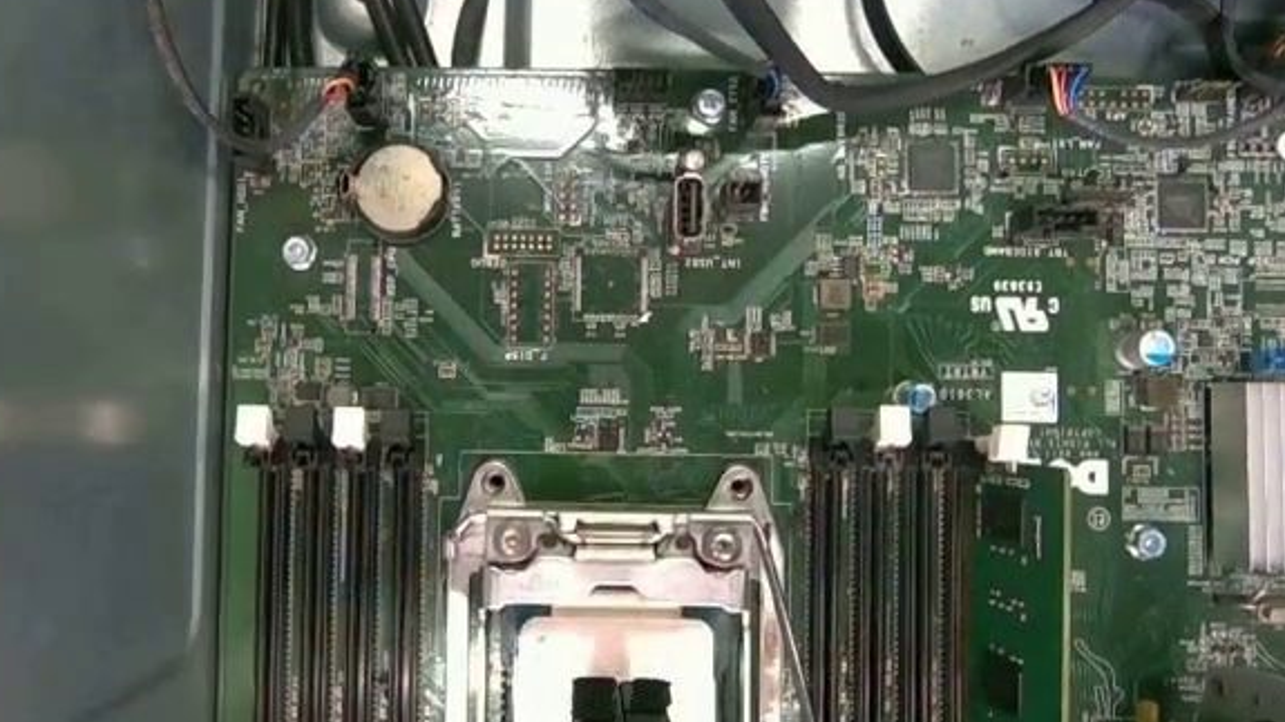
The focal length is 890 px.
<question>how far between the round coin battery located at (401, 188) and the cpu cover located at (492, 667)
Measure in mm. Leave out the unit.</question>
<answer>109</answer>
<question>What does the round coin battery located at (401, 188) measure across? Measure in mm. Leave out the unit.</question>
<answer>22</answer>
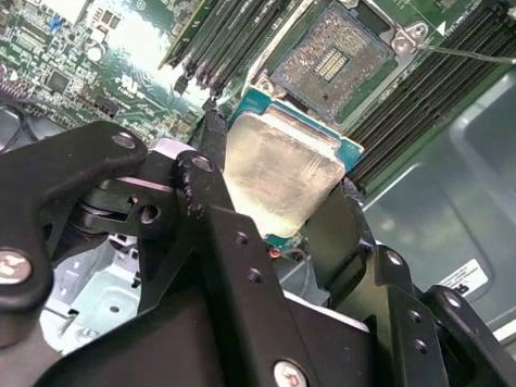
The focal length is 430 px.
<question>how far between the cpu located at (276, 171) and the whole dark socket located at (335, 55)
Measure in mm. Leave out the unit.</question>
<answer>143</answer>
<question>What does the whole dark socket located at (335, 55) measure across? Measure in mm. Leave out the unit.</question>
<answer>57</answer>
